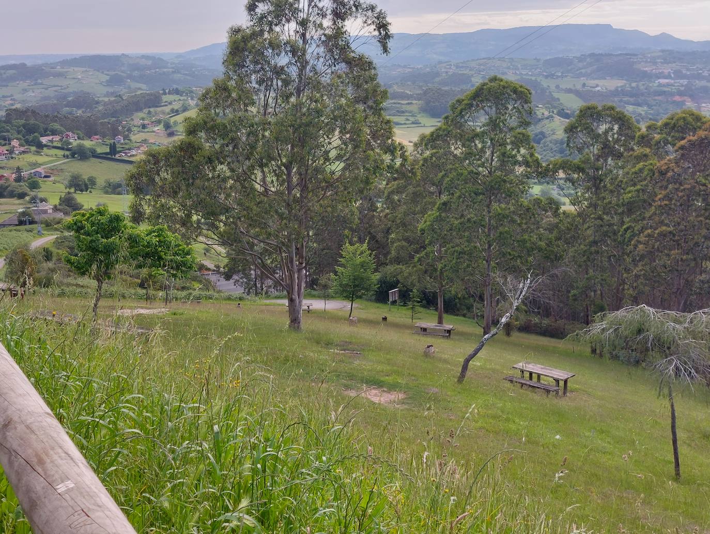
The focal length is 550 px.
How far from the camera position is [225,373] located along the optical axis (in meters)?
4.01

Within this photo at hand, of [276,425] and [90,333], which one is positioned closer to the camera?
[276,425]

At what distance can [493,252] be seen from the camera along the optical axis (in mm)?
27688

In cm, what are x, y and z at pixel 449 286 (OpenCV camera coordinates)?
(532, 112, 3122)

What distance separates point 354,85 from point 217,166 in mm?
5454

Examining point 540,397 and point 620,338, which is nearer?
point 620,338

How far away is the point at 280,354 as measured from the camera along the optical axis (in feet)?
34.3

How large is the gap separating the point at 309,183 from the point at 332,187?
0.81 m

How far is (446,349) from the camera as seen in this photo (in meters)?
21.1

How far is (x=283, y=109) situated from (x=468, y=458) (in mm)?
13687

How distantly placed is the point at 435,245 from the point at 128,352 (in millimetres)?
27171

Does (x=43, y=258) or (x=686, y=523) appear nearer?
(x=686, y=523)

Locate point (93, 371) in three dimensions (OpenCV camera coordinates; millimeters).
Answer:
(-1682, 669, 3555)

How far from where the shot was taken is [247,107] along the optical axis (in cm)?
1803

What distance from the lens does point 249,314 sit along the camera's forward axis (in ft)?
19.1

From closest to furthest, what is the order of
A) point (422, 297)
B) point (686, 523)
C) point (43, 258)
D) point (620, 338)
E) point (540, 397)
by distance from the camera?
point (686, 523) < point (620, 338) < point (540, 397) < point (43, 258) < point (422, 297)

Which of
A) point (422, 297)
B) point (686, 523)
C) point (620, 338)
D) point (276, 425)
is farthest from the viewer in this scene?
point (422, 297)

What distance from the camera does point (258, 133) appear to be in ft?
56.5

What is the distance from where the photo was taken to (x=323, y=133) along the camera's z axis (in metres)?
17.7

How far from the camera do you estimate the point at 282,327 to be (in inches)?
698

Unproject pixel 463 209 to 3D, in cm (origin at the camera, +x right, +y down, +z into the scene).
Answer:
(552, -294, 2819)

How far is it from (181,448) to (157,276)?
14.5 m

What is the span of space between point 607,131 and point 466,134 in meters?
8.36
